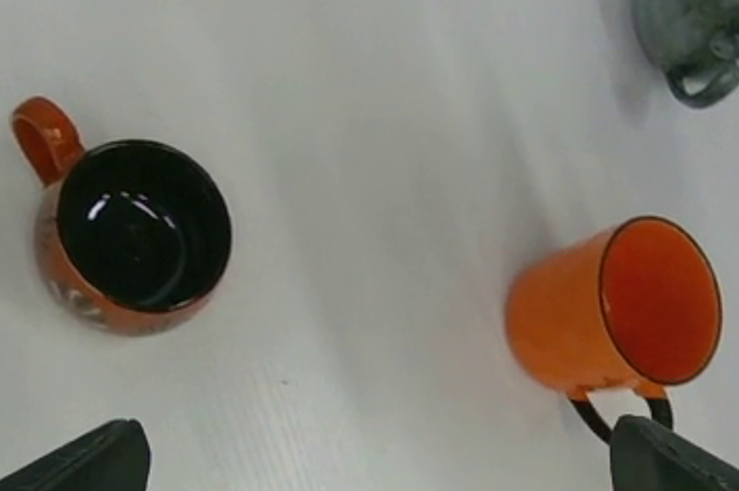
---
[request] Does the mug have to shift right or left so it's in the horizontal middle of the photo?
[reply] right
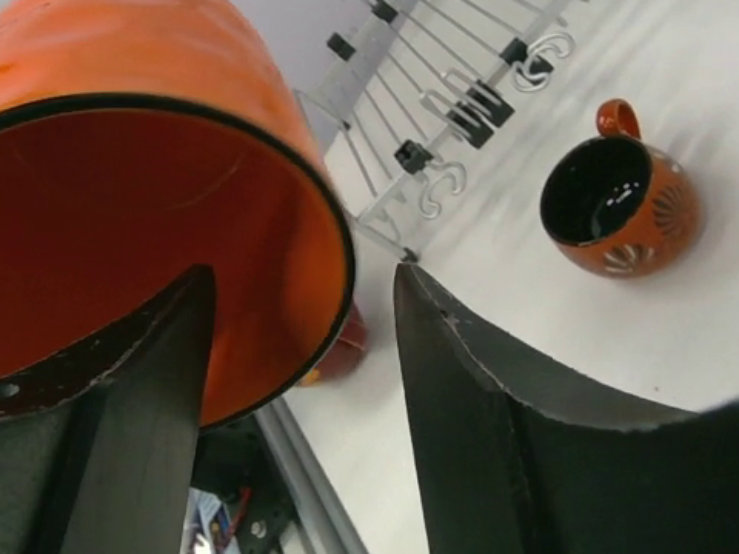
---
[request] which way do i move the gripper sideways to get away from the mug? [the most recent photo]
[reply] left
